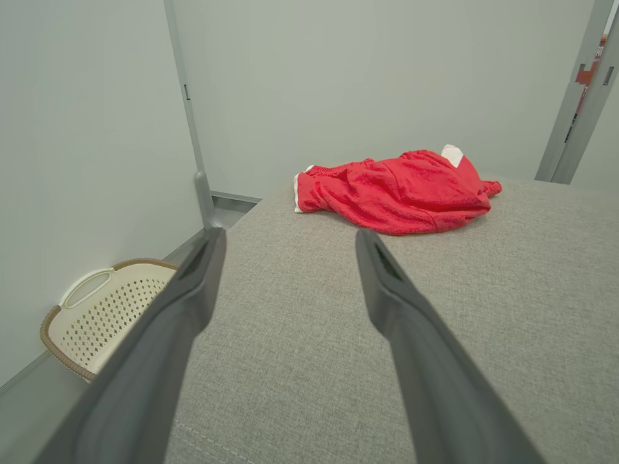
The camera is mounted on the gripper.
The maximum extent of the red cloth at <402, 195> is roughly 257 millimetres.
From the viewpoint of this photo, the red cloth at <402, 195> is 362 millimetres away.
